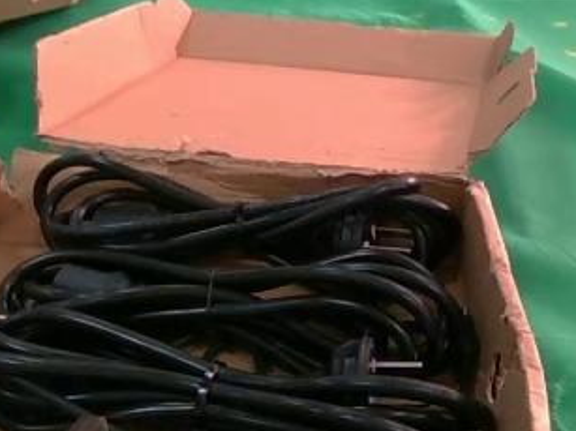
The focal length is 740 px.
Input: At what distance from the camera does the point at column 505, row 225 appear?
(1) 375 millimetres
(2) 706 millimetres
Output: 1
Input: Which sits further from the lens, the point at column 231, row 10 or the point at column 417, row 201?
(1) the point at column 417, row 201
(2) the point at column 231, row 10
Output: 2
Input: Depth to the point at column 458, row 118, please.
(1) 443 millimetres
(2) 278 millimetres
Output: 1
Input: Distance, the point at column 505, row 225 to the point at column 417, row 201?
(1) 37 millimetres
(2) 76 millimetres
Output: 2
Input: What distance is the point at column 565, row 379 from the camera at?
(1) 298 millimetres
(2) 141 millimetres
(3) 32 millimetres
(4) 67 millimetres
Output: 1
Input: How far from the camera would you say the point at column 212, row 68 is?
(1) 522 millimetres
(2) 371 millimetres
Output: 1
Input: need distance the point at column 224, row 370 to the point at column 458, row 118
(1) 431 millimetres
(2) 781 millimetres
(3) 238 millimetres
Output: 3
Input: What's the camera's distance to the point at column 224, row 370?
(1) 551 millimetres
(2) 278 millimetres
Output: 2
